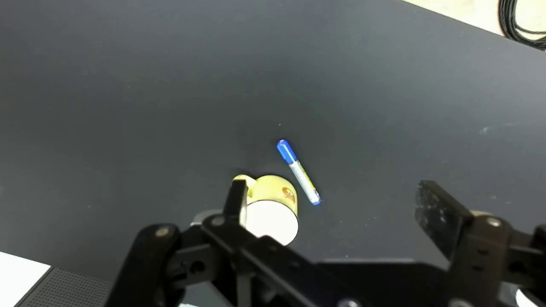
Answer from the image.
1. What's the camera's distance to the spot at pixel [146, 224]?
0.602 m
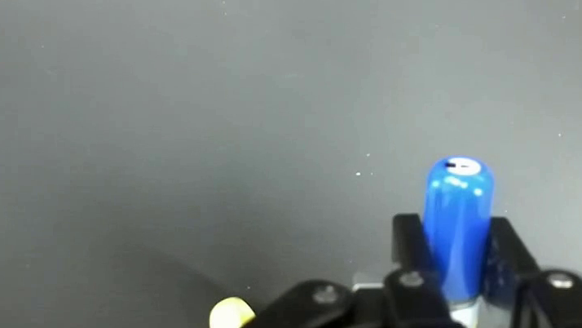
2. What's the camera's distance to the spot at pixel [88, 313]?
0.360 m
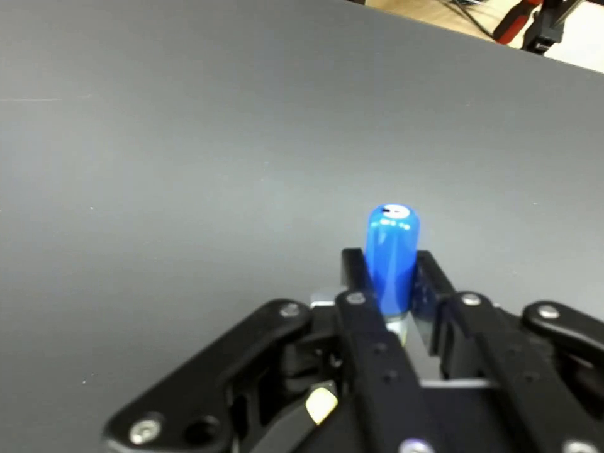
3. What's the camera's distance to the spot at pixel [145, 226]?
0.360 m
